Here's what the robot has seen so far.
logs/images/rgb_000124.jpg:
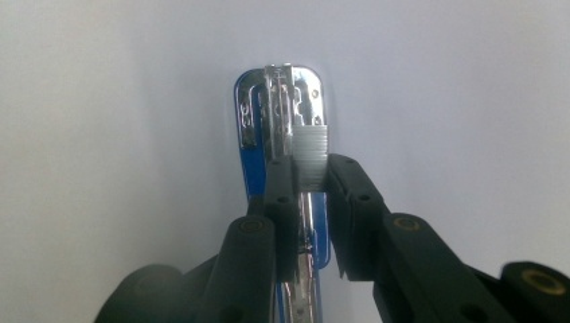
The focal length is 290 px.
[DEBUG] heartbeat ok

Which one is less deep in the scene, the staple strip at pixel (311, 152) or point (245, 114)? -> The staple strip at pixel (311, 152)
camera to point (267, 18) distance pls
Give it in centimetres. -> Approximately 19.2 cm
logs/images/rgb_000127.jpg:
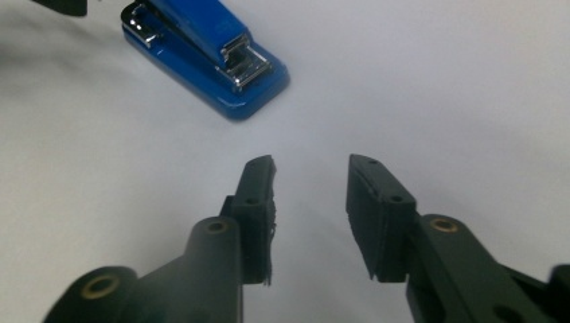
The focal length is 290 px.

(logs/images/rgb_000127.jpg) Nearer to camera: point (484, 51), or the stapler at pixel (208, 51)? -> The stapler at pixel (208, 51)
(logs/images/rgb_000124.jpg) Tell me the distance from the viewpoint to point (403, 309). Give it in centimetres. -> Approximately 5.9 cm
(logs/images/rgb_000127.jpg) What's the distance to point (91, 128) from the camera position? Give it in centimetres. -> Approximately 17.7 cm
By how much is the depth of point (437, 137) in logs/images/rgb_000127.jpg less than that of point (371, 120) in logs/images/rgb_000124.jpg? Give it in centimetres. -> 3.8 cm
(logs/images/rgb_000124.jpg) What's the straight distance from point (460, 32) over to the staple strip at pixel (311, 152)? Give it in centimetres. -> Approximately 16.5 cm
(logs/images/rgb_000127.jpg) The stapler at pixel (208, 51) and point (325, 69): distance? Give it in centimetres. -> Approximately 7.4 cm
